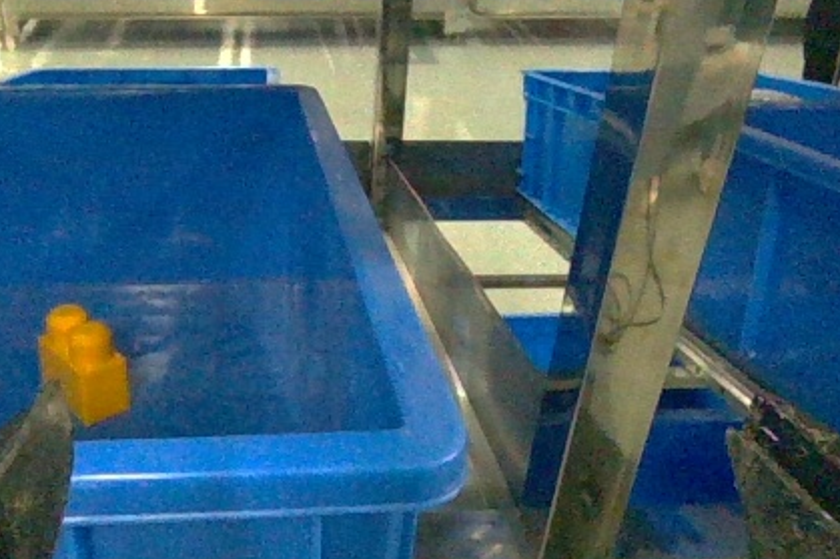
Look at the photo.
gripper-frame in-plane TCP move to the deep blue bin:
Left by 21 millimetres / down by 81 millimetres
sideways alignment to the yellow block:
Left by 153 millimetres
